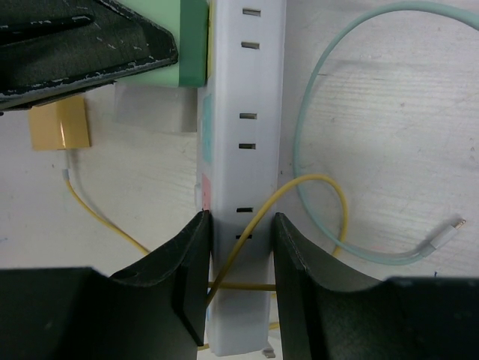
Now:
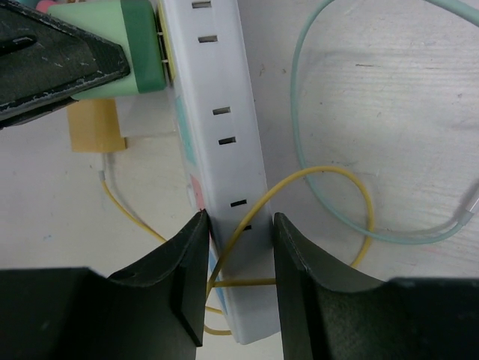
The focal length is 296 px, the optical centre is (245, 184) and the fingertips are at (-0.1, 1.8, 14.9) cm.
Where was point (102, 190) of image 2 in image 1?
[65, 189]
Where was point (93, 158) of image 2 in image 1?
[56, 157]
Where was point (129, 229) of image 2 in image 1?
[93, 231]
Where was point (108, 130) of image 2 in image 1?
[70, 128]
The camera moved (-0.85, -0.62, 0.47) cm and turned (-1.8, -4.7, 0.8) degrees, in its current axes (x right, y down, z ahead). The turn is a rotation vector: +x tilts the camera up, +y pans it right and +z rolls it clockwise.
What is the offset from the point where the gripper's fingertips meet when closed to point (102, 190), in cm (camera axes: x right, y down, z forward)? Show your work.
Same point in image 1: (65, 189)
Lens distortion: small
Corrected for the turn = (65, 189) rotated by (1.8, 4.7, -0.8) degrees = (97, 182)
Shift in y = 182 - 190 = -8 px, too small to triangulate
Estimated depth ≈ 27.2 cm
Right of the camera ≈ -13.3 cm
Down from the camera ≈ 0.5 cm
From the fingertips = (right, down, depth) - fingertips = (-13.3, 0.5, 27.2) - (-0.1, 1.8, 14.9) = (-13.2, -1.3, 12.3) cm
Between the fingers? no
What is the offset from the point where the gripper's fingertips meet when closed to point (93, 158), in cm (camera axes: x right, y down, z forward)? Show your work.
Same point in image 1: (56, 157)
Lens distortion: small
Corrected for the turn = (56, 157) rotated by (1.8, 4.7, -0.8) degrees = (88, 151)
Shift in y = 151 - 158 = -7 px, too small to triangulate
Estimated depth ≈ 26.8 cm
Right of the camera = (x - centre x) * depth / focal length = (93 - 245) * 26.8 / 296 = -13.8 cm
Down from the camera = (y - centre y) * depth / focal length = (158 - 184) * 26.8 / 296 = -2.4 cm
From the fingertips = (right, down, depth) - fingertips = (-13.8, -2.4, 26.8) - (-0.1, 1.8, 14.9) = (-13.7, -4.2, 11.9) cm
Between the fingers? no
